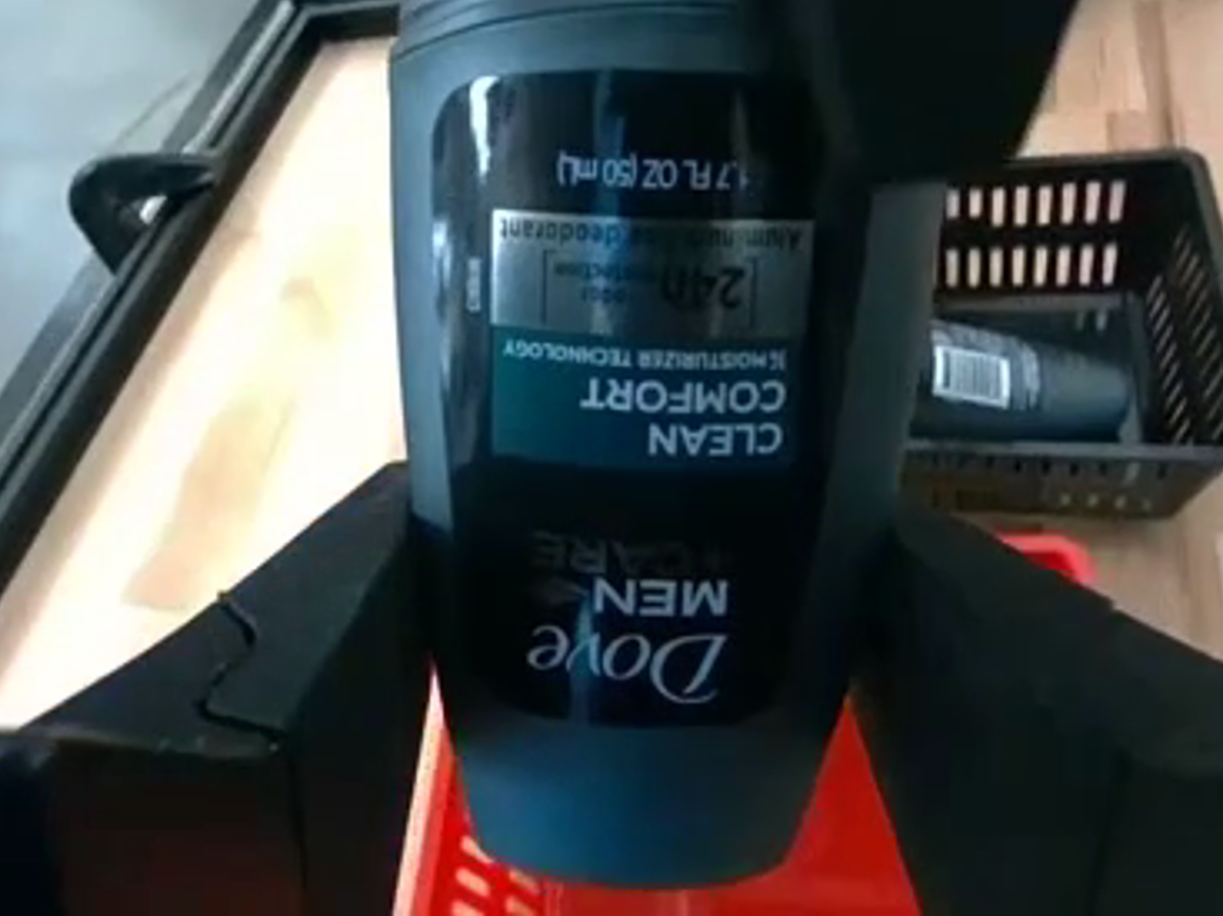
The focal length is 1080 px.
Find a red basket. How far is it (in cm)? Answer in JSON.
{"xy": [824, 854], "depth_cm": 27.2}
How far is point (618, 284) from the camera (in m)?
0.077
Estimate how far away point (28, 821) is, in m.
0.035
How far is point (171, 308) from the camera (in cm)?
49.3
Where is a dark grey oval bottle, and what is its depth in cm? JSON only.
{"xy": [651, 351], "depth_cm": 7.8}
